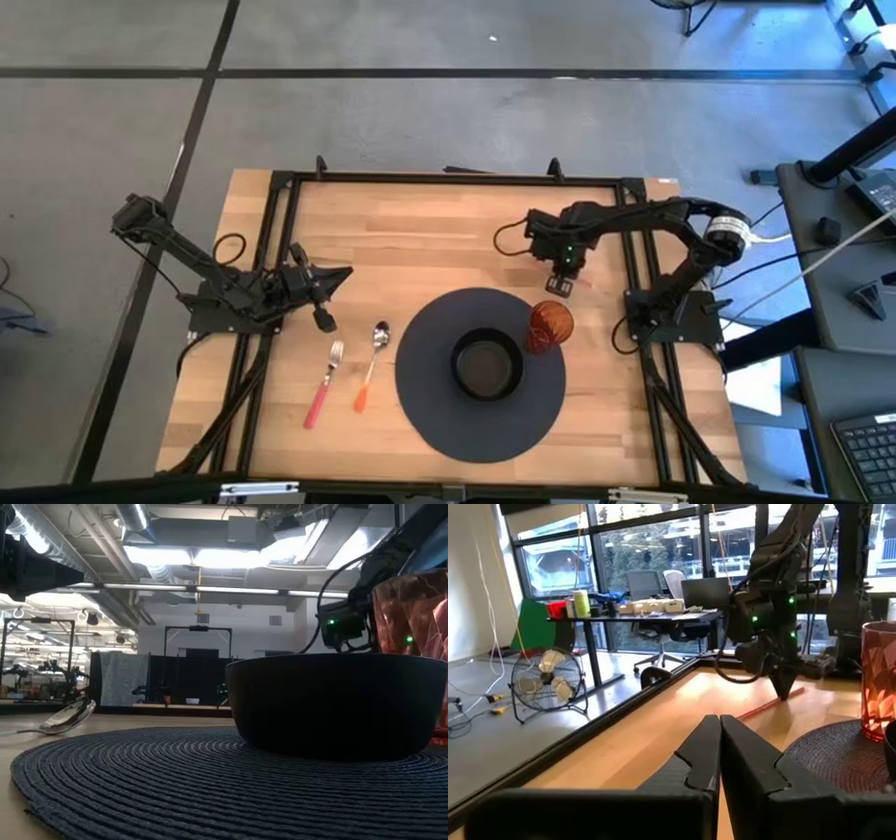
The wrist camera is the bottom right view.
What is the lateral distance, with direction, from the gripper tips to the red cup located at (895, 676)? In cm, please. Just the number. Use signs: + is left.
=> -27.1
Looking down the gripper's axis, how far ahead of the tips is the red cup located at (895, 676)? In cm, please. Just the number.
=> 29.4
